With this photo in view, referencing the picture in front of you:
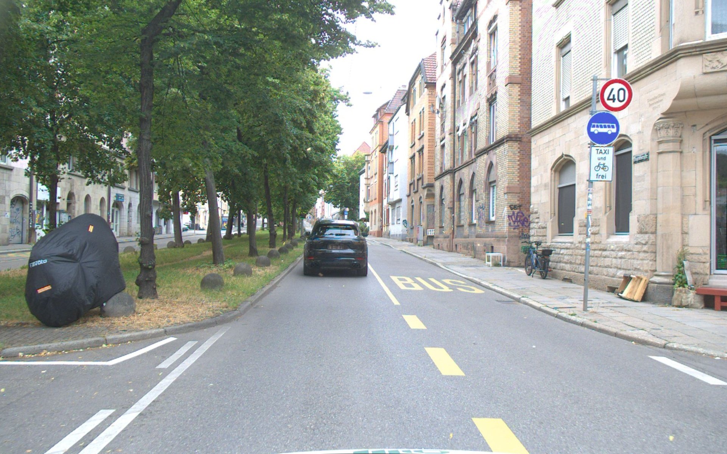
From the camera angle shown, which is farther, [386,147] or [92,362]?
[386,147]

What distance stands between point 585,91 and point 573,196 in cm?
302

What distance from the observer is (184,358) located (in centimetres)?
701

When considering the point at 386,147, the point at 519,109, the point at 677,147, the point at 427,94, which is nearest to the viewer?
the point at 677,147

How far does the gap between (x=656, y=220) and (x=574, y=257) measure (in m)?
4.30

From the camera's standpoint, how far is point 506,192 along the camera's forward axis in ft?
80.7

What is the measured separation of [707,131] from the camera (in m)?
12.6

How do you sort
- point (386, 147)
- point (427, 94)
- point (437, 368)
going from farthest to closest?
1. point (386, 147)
2. point (427, 94)
3. point (437, 368)

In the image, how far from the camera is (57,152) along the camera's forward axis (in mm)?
17362

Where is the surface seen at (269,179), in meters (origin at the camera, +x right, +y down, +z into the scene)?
(-5.41, -2.27, 32.89)

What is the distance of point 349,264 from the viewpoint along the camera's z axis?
1768 centimetres

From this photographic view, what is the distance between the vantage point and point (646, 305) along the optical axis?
39.5 ft

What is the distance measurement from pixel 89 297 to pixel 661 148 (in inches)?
448

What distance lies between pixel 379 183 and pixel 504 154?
2087 inches

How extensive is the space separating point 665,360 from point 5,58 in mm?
11202

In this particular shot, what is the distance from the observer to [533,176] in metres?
21.2

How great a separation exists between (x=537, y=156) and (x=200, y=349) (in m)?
15.9

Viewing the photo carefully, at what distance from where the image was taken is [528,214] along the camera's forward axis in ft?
79.8

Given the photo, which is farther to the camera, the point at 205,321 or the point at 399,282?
the point at 399,282

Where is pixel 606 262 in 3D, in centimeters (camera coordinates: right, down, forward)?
(595, 94, 1538)

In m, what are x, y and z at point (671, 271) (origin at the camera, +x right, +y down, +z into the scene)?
(6.27, 0.96, 12.67)

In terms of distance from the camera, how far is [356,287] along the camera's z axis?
15364 mm

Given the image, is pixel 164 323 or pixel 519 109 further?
pixel 519 109
